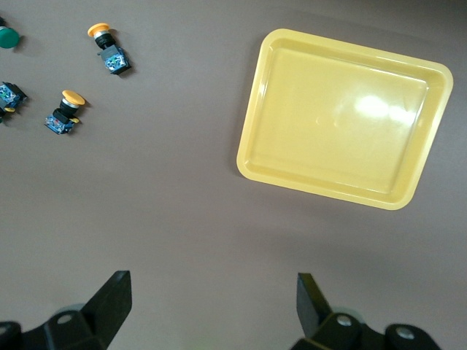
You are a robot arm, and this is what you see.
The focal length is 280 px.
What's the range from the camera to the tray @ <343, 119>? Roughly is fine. 0.52m from the camera.
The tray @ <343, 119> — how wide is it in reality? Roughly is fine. I'd estimate 0.34m.
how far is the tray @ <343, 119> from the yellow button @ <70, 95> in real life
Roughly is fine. That's roughly 0.50m.
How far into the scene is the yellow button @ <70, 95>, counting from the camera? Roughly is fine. It's 0.51m away.
